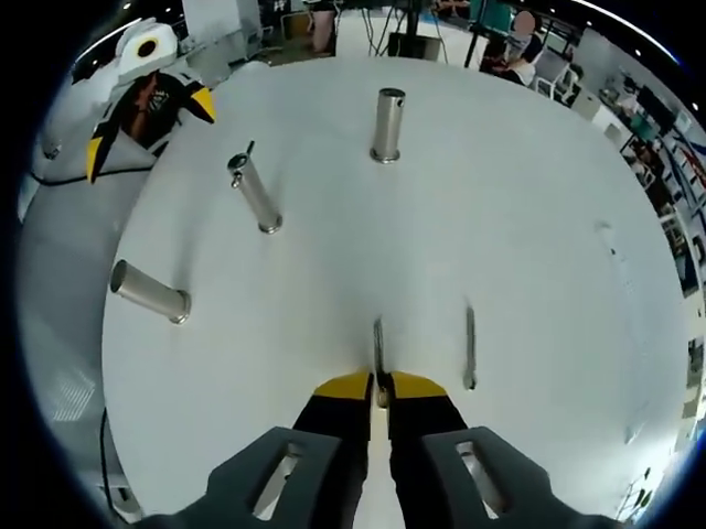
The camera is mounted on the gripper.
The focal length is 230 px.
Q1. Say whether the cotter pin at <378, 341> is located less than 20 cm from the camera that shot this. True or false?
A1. true

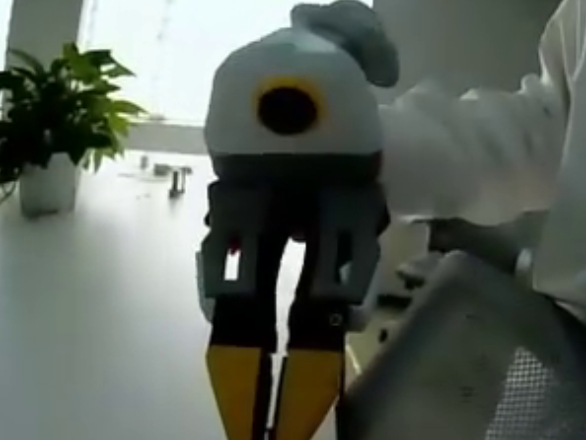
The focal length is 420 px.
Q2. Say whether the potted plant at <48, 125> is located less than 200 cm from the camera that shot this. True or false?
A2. true

